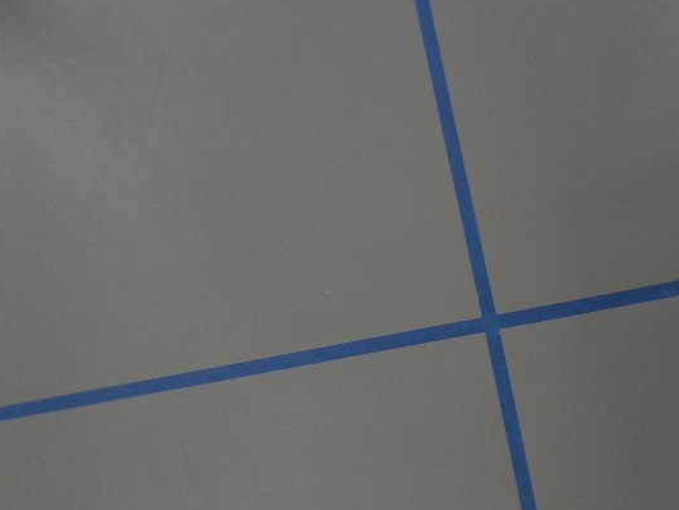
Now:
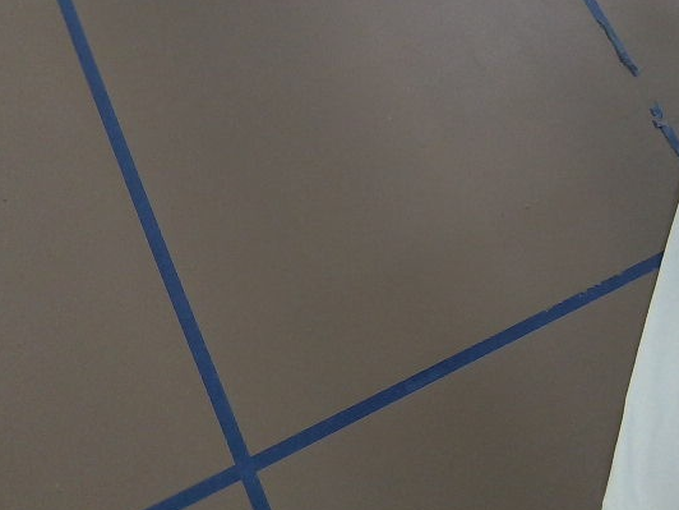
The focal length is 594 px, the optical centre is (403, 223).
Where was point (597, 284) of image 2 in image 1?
out of view
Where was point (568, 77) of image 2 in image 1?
out of view
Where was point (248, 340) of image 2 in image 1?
[514, 207]
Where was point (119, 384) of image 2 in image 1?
[392, 218]
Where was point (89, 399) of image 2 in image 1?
[365, 225]
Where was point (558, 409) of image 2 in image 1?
out of view
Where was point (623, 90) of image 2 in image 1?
out of view
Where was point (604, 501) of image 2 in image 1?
out of view
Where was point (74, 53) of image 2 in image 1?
out of view
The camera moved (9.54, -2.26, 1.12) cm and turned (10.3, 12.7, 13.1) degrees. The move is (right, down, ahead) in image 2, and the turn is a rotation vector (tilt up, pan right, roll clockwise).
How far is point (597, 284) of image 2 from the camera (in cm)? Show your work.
Same point in image 1: out of view, so can't triangulate
Estimated depth: about 45.0 cm
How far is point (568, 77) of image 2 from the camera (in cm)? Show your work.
Same point in image 1: out of view, so can't triangulate
Estimated depth: about 49.4 cm
